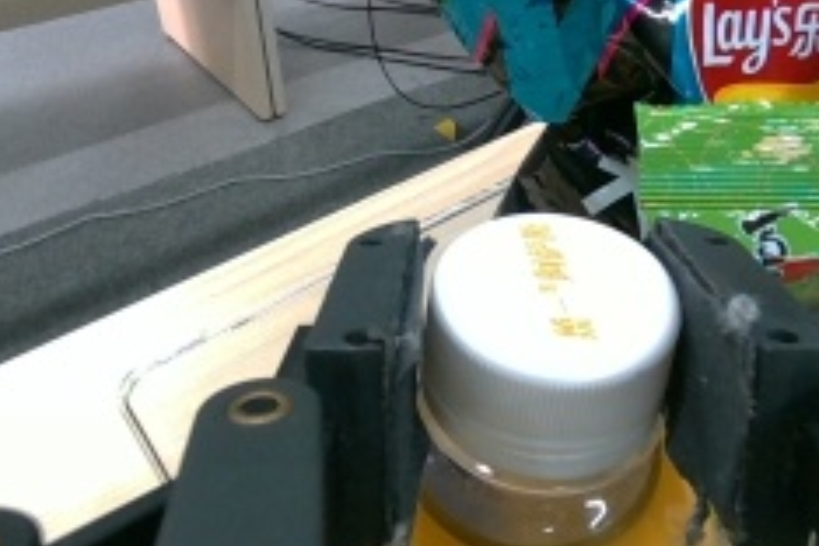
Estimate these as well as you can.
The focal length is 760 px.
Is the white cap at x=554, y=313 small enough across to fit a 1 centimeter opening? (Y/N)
N.
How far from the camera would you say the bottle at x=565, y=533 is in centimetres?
I'd estimate 7.7 centimeters.
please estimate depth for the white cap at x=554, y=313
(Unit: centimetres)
The white cap at x=554, y=313 sits about 7.8 centimeters away.
